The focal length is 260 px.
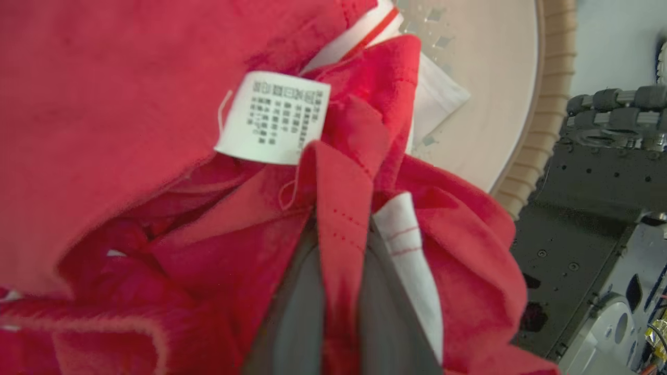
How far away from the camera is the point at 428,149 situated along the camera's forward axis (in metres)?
0.133

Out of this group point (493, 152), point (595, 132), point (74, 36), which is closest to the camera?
point (74, 36)

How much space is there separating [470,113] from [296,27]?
8.7 cm

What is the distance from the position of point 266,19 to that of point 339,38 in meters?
0.035

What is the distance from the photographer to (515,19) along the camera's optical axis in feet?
0.311

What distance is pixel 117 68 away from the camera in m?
0.071

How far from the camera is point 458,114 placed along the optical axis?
125 mm

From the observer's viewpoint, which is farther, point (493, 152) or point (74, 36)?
point (493, 152)

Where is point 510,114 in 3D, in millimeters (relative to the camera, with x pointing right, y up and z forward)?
(75, 27, 105)

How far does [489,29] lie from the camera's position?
103mm

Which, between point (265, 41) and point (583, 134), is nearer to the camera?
point (265, 41)

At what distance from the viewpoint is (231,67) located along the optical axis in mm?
83

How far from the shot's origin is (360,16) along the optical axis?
10.8 cm

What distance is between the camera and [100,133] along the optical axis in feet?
0.237

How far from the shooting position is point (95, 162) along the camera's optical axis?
0.233 feet

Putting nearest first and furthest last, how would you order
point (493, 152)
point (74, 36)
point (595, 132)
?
point (74, 36) → point (493, 152) → point (595, 132)

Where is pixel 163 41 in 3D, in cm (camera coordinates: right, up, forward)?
(-5.1, 4.2, 7.4)

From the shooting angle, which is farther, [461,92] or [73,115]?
[461,92]

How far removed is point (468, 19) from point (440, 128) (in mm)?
49

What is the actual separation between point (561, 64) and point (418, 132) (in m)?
0.064

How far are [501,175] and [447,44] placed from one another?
67mm

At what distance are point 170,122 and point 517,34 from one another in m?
0.131

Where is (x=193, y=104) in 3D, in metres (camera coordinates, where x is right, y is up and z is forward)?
(-0.045, 0.024, 0.081)
